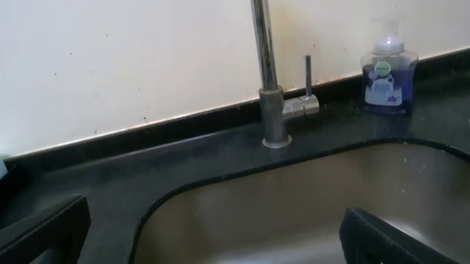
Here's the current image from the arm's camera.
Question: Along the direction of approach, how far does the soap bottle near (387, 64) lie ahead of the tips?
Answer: 31.5 cm.

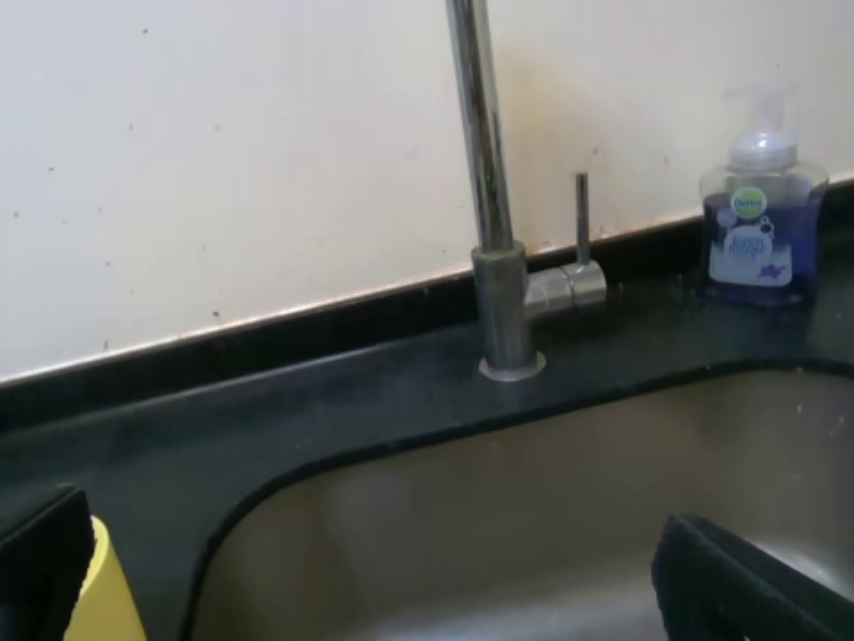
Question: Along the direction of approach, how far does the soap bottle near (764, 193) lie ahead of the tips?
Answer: 31.5 cm.

